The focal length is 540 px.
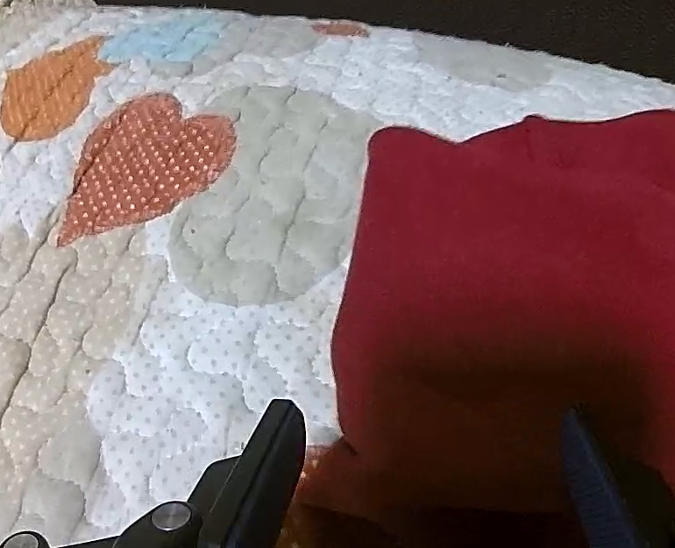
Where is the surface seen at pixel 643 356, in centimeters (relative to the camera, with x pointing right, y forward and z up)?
(8.9, 14.0, -2.4)

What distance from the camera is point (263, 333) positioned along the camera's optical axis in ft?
0.623

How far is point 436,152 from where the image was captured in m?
0.196

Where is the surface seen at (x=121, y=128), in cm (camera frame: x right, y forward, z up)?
(-11.4, 26.0, 7.5)

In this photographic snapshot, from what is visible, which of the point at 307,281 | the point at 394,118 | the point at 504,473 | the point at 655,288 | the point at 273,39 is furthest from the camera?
the point at 273,39

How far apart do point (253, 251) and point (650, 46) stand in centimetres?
31.6

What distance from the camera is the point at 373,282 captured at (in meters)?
0.171

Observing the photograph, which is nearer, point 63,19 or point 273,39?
point 273,39

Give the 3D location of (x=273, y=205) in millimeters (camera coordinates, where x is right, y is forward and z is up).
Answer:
(-27, 224, 28)

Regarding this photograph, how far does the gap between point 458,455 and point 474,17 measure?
0.319 m

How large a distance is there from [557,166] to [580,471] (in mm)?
132

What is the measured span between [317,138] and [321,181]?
0.095 ft

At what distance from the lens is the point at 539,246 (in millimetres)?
163

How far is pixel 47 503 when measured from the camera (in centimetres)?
15.0

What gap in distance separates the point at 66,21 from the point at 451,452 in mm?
418

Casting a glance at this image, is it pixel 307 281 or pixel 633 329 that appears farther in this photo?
pixel 307 281

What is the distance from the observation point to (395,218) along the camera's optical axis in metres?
0.182

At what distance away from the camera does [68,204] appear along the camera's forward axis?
22.9 cm

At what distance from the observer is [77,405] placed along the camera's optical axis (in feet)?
0.567

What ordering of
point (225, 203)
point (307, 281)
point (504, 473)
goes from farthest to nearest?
1. point (225, 203)
2. point (307, 281)
3. point (504, 473)

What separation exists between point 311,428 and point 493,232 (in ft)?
0.282

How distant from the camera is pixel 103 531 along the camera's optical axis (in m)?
0.146

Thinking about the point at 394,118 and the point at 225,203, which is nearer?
the point at 225,203
